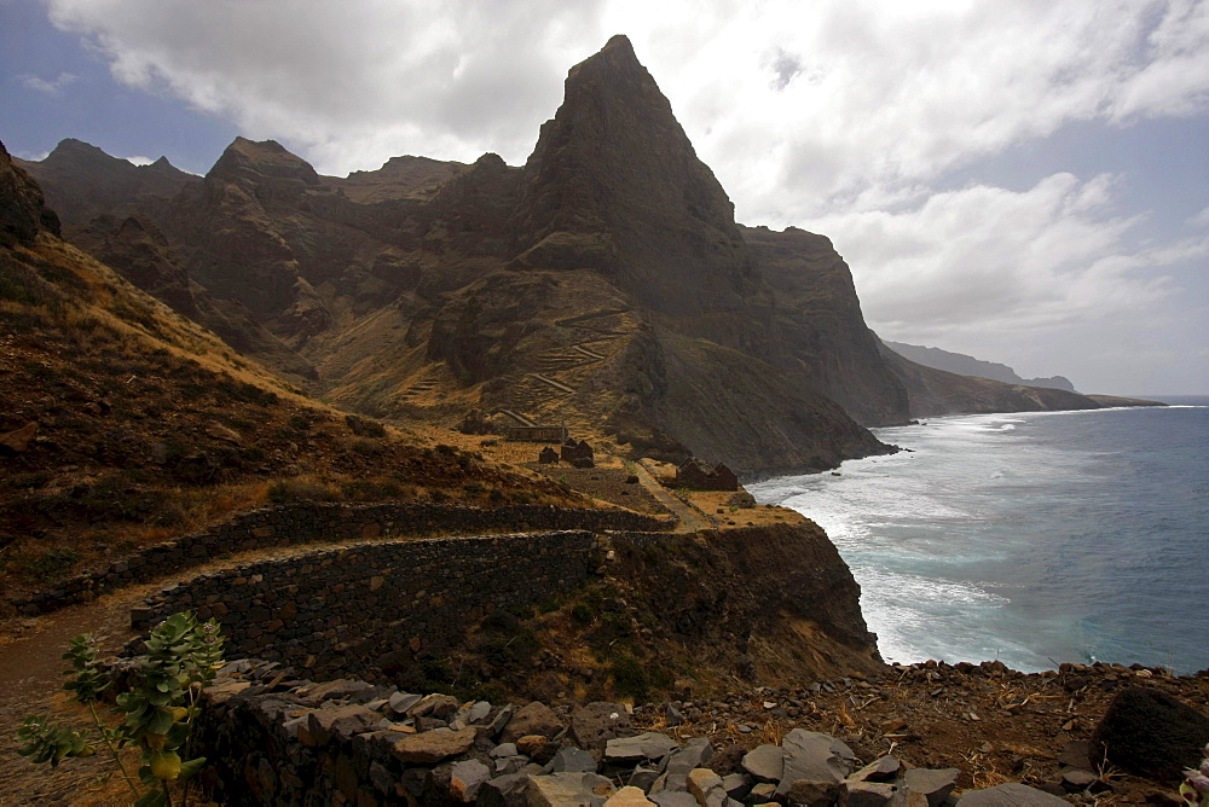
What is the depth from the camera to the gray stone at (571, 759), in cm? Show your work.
Opposite edges: (550, 761), (596, 760)
Real size across the view ≈ 36.7 cm
Size in pixels = sqrt((596 - 550)^2 + (761 - 760)^2) = 46 px
Focal length ≈ 560 px
Depth = focal length * real size / size in pixels = 560 * 36.7 / 46 = 446.8 cm
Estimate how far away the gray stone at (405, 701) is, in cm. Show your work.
Opposite edges: (389, 698), (418, 701)
Real size across the view ≈ 27.5 cm
Size in pixels = sqrt((418 - 389)^2 + (701 - 698)^2) = 29 px
Depth = focal length * real size / size in pixels = 560 * 27.5 / 29 = 531.0 cm
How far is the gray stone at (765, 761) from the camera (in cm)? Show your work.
Opposite edges: (741, 763), (783, 763)
Real size across the view ≈ 33.8 cm
Size in pixels = 783 - 741 = 42 px
Depth = focal length * real size / size in pixels = 560 * 33.8 / 42 = 450.7 cm
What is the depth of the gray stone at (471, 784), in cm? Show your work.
Opposite edges: (469, 759), (469, 803)
Real size across the view ≈ 30.7 cm
Size in pixels = 803 - 759 = 44 px
Depth = focal length * real size / size in pixels = 560 * 30.7 / 44 = 390.7 cm
